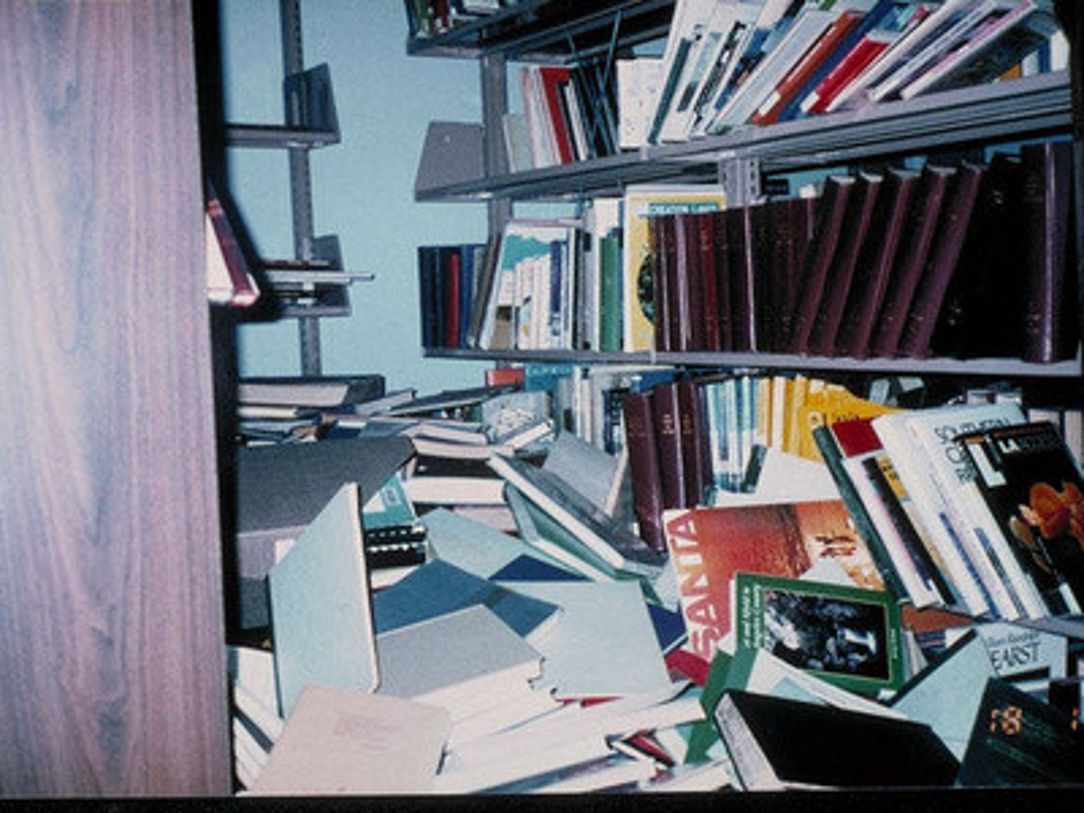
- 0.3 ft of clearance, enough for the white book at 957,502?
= nope
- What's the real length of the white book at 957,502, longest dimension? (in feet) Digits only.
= 1
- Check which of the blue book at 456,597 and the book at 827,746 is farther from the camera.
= blue book
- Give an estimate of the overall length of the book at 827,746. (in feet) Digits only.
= 1
